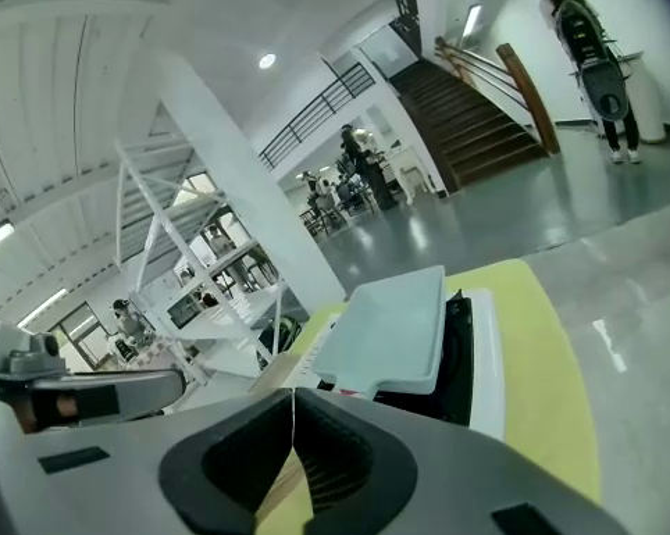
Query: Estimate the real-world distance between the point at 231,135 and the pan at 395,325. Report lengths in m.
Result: Close to 1.423 m.
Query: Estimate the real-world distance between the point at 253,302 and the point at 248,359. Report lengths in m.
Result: Close to 0.670 m.
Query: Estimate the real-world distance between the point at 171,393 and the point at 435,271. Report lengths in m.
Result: Close to 0.353 m.
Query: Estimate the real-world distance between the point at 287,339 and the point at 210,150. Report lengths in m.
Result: Close to 1.357 m.
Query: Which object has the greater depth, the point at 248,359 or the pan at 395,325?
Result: The point at 248,359 sits farther back.
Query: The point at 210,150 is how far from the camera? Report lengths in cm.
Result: 106.4 cm.
